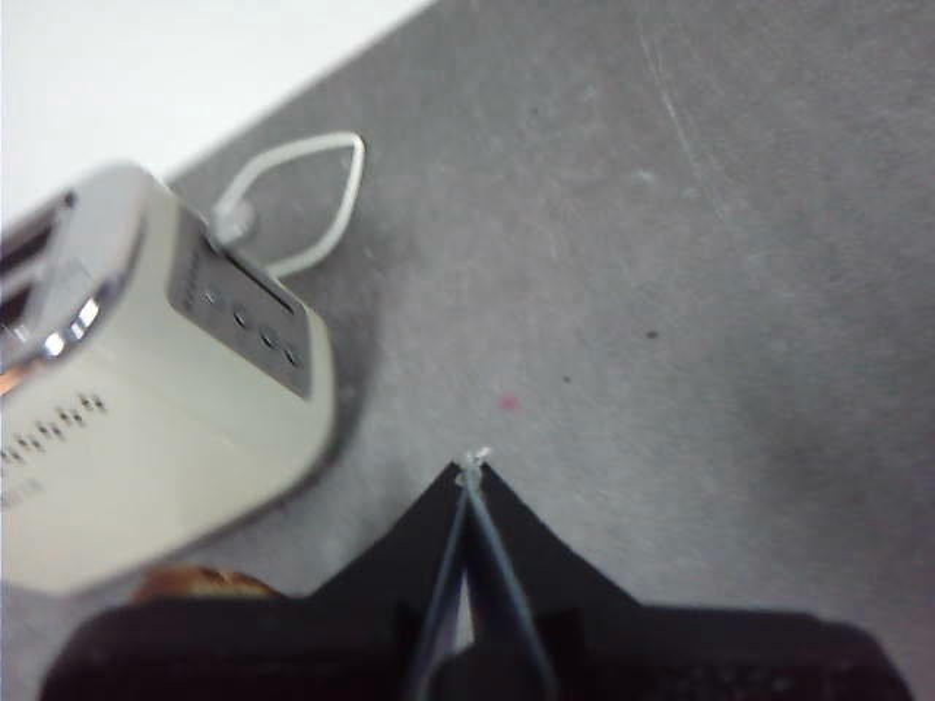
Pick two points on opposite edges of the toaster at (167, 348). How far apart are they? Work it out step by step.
Actual span ≈ 22.0 cm
Edge pixels: (167, 189), (167, 552)
Span in pixels = 552 − 189 = 363 px
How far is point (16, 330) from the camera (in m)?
0.30
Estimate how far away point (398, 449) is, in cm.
40.2
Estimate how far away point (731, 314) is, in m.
0.35
